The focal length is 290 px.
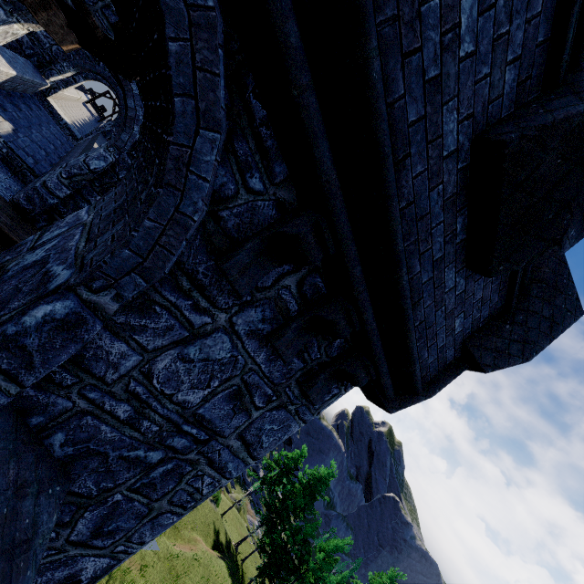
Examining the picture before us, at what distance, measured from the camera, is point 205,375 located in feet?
9.21

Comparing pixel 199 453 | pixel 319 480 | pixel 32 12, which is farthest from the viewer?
pixel 319 480

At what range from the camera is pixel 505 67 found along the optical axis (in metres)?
2.06

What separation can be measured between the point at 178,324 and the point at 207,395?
3.12ft

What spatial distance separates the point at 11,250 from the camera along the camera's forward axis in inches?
125

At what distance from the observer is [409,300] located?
2809 mm

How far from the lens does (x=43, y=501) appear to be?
2.21m

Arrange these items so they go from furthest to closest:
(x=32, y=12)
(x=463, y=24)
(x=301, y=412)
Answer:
(x=301, y=412)
(x=32, y=12)
(x=463, y=24)

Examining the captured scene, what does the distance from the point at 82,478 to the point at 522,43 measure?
5012 mm

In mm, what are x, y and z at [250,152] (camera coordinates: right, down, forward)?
(-287, -962, 2020)

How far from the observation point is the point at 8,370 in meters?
1.79

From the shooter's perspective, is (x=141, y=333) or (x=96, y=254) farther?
(x=141, y=333)

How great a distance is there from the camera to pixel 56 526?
2854mm

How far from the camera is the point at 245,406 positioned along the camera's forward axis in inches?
130

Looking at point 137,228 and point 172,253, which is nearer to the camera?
point 137,228

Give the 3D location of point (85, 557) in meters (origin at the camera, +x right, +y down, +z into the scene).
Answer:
(-2.33, 2.99, 3.29)

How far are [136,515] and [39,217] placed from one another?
8.29m

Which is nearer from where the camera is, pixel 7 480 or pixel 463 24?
pixel 463 24

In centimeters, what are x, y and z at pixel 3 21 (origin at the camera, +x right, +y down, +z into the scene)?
(-624, -585, 631)

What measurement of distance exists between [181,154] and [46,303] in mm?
1255

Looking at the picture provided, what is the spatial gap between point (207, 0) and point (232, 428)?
11.9 feet

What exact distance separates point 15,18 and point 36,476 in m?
9.57

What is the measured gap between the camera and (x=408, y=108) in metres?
1.86
